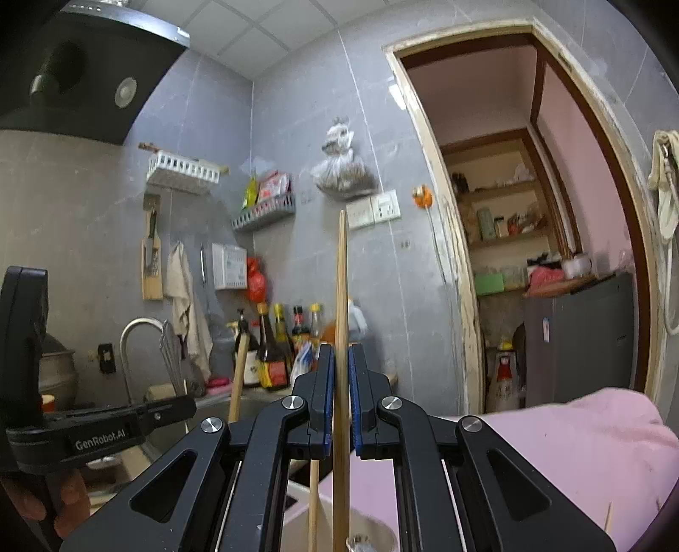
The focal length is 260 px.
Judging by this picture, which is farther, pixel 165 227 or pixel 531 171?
pixel 531 171

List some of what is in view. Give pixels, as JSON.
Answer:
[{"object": "pale holder", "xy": [374, 531]}, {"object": "upright wooden chopstick", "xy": [340, 297]}]

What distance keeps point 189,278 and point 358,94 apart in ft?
2.95

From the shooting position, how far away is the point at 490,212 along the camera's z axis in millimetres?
1718

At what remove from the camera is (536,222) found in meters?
1.51

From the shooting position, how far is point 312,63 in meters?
0.93

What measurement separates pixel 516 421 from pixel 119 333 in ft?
3.04

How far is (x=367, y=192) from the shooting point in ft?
2.55

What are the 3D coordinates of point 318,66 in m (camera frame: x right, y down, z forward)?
(-0.089, -1.017, 0.910)

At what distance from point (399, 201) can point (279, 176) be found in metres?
0.48

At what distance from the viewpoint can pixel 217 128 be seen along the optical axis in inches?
36.83

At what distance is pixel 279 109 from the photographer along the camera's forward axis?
1017 millimetres

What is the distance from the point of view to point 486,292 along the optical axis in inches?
63.78

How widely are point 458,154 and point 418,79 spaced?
71.6 centimetres

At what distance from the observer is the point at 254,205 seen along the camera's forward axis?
2.971 feet

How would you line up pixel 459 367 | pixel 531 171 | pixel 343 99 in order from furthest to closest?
pixel 531 171 → pixel 343 99 → pixel 459 367

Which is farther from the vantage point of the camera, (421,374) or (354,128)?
(354,128)

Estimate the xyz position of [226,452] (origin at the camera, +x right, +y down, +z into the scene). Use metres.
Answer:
(-0.034, 0.053, 0.064)
